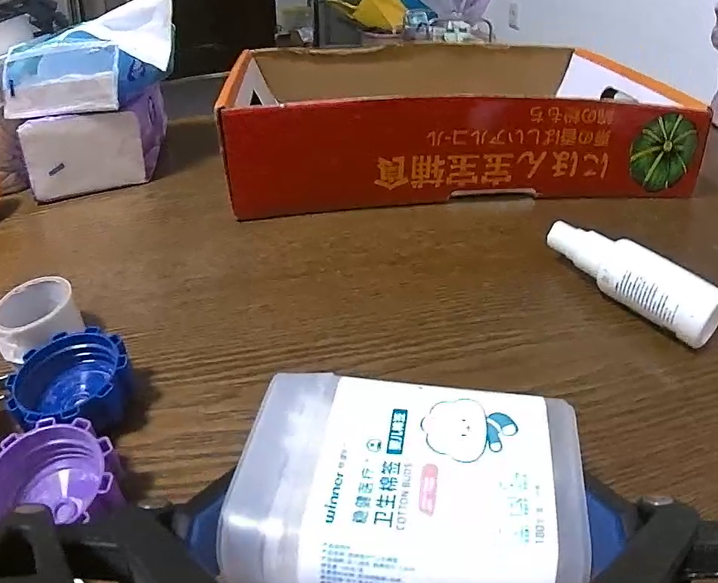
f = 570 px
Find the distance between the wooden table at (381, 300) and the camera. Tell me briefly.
The camera is separated from the wooden table at (381, 300) by 10.5 in.
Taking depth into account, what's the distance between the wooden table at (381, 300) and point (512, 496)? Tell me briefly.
The segment joining the wooden table at (381, 300) and point (512, 496) has a length of 6.3 in.
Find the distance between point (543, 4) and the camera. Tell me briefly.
In this image, the depth of point (543, 4) is roughly 60.2 in.
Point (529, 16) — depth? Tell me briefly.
From where the picture was taken, point (529, 16) is about 64.4 in away.
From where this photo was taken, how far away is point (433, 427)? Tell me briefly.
The range from the camera to point (433, 427) is 5.1 in.
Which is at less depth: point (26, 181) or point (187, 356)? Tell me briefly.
Comparing point (26, 181) and point (187, 356), the smaller distance from the camera belongs to point (187, 356).
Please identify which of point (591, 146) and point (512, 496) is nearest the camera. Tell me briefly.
In the comparison between point (591, 146) and point (512, 496), the closer to the camera is point (512, 496).
